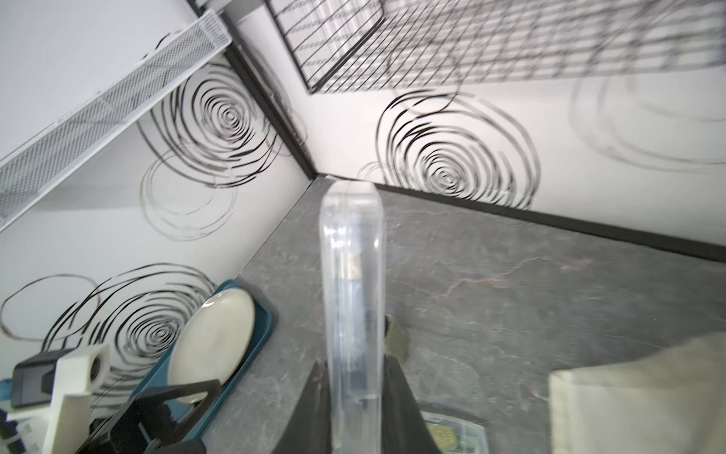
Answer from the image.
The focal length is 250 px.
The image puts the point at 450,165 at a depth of 19.1 in.
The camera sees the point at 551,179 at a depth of 15.2 in.
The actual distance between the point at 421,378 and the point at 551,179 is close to 13.2 in.
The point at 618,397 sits 9.7 in from the camera.
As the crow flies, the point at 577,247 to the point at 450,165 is 9.0 in.
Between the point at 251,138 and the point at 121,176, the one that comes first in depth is the point at 121,176.
